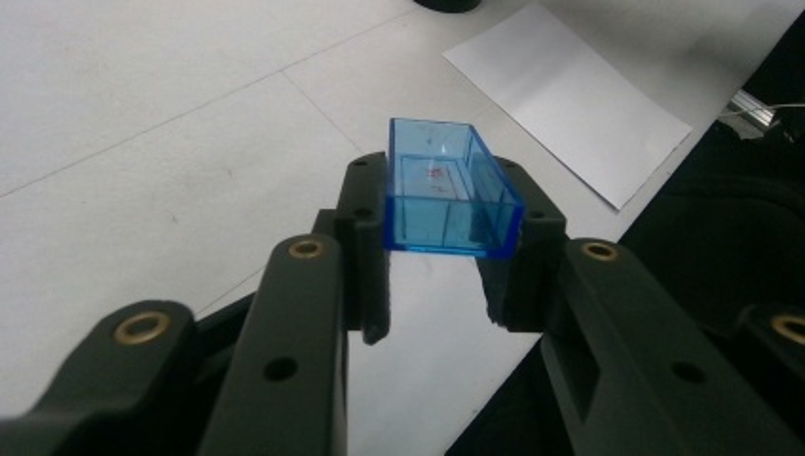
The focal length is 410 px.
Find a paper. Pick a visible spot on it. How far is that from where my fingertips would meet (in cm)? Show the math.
Where the fingertips would meet: pixel (420, 210), depth ≈ 10.8 cm
Paper: pixel (597, 122), depth ≈ 26.9 cm
Ahead = object depth - fingertip depth = 26.9 - 10.8 = 16.1 cm
Right of the fingertips ≈ 12.3 cm
Down from the fingertips ≈ -6.5 cm
Total distance = √(ahead² + right² + down²) = √(16.1² + 12.3² + (-6.5)²) = 21.3 cm
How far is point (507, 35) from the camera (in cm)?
29.3
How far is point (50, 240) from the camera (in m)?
0.167
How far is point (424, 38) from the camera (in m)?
0.273
